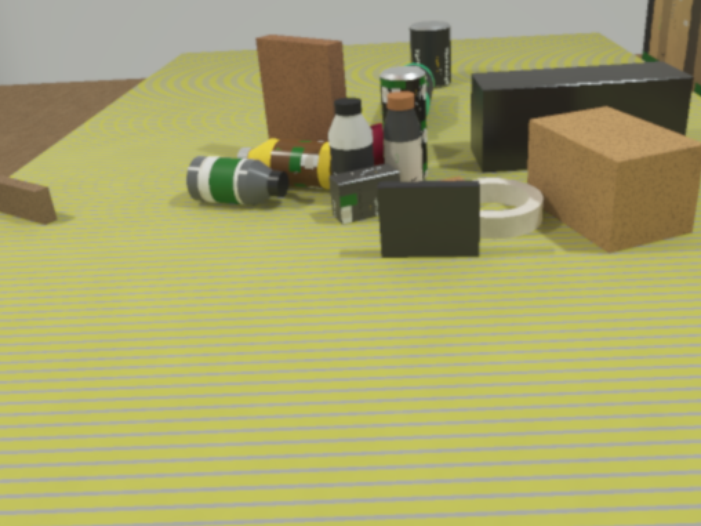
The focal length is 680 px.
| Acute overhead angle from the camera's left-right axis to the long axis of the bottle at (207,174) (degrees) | 20 deg |
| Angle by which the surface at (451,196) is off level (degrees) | 90 deg |
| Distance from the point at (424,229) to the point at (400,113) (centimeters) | 16 centimeters |
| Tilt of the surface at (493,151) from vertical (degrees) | 0 deg |
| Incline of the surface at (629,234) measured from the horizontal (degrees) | 90 deg |
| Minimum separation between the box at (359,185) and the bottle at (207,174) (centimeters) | 6 centimeters |
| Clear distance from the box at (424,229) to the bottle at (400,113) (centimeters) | 12 centimeters |
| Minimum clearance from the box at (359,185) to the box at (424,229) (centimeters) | 8 centimeters |
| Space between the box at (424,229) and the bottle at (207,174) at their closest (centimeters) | 16 centimeters |
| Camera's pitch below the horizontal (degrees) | 29 deg |
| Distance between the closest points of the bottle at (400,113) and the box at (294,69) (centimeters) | 9 centimeters |
